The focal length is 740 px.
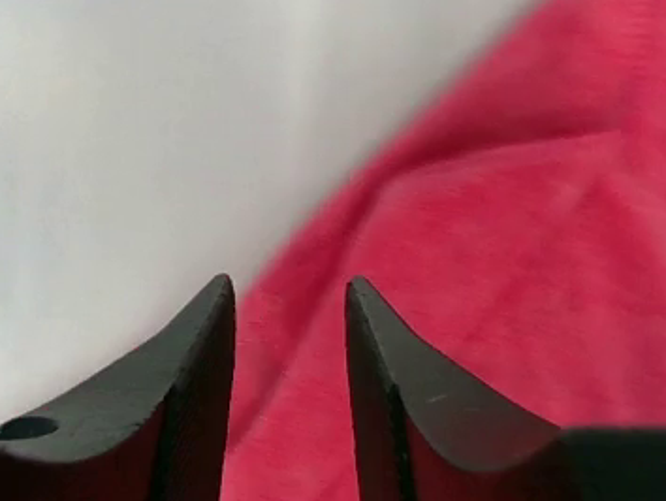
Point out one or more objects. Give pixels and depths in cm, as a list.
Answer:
- pink-red towel [572,238]: 26.7 cm

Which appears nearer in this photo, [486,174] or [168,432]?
[168,432]

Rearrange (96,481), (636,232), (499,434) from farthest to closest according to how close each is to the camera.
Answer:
1. (636,232)
2. (499,434)
3. (96,481)

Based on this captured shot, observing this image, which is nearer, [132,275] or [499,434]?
[499,434]

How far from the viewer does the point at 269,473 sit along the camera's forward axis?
281 millimetres

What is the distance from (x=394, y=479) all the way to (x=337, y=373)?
200mm

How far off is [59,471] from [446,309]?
24.3 centimetres

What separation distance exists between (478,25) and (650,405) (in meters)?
0.158

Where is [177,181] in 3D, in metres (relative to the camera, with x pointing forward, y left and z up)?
(0.289, 0.065, 0.028)

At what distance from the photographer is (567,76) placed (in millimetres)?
266

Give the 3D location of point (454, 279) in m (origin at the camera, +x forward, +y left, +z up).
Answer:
(0.274, -0.045, -0.011)

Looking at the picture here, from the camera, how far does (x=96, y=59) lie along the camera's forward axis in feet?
0.955

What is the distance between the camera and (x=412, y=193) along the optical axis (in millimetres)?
274

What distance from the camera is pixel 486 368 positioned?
0.273 meters

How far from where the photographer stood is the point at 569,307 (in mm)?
270

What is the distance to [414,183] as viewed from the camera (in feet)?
0.900

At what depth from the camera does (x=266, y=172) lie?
0.286 metres

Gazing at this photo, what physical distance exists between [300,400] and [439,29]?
157mm
